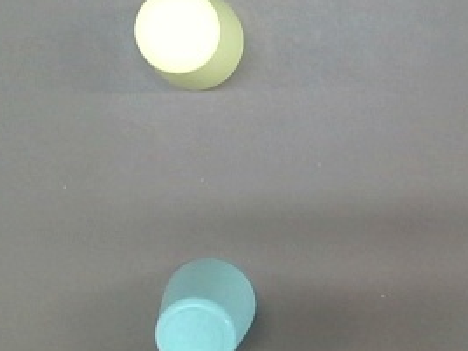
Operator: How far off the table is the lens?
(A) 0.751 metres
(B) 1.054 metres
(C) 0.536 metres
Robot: C
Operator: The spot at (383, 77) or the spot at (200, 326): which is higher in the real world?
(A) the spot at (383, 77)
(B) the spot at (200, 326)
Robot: B
